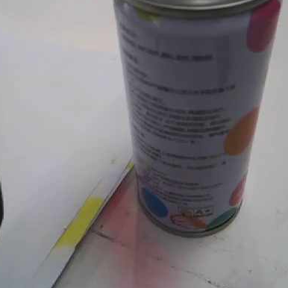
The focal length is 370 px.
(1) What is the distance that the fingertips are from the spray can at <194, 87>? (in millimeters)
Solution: approx 44 millimeters
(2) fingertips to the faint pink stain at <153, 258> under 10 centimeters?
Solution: yes
